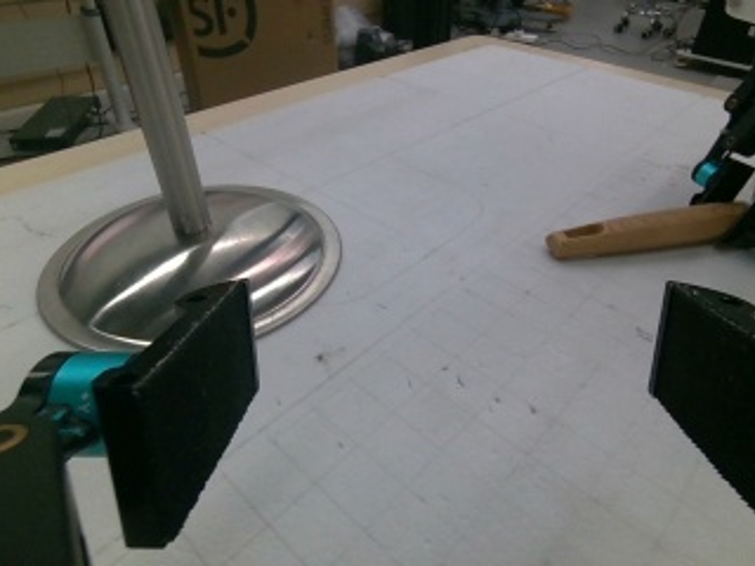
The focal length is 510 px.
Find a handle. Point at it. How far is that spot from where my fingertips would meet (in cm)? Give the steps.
Where the fingertips would meet: pixel (447, 317), depth ≈ 11.4 cm
Handle: pixel (692, 225), depth ≈ 29.0 cm
Forward = object depth - fingertip depth = 29.0 - 11.4 = 17.6 cm
Right of the fingertips ≈ 15.5 cm
Down from the fingertips ≈ -4.1 cm
Total distance = √(forward² + right² + down²) = √(17.6² + 15.5² + (-4.1)²) = 23.8 cm
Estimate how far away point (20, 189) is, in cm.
32.9
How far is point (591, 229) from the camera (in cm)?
28.7
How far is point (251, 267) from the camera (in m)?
0.26
